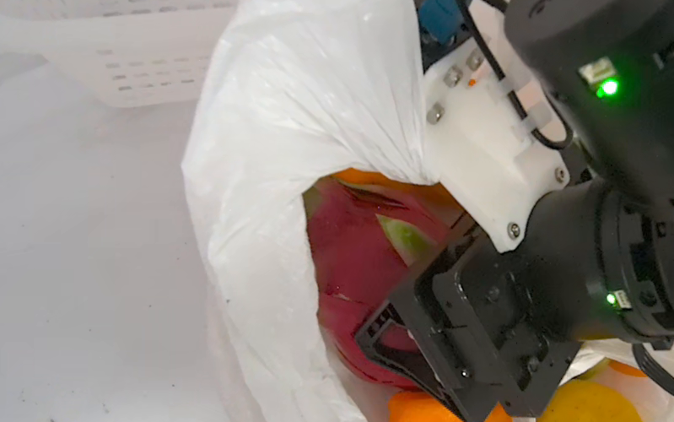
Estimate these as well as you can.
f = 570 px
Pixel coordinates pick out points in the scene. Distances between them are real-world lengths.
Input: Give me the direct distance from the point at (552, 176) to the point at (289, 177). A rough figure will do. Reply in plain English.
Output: Close to 9 centimetres.
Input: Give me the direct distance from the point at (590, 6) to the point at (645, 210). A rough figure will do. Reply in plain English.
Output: Close to 5 centimetres.
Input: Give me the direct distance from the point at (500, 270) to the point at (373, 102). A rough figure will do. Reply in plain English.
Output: Close to 7 centimetres.
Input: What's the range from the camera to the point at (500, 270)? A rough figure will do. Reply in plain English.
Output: Depth: 20 centimetres.
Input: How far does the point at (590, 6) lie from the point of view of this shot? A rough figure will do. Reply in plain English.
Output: The camera is 11 centimetres from the point at (590, 6).
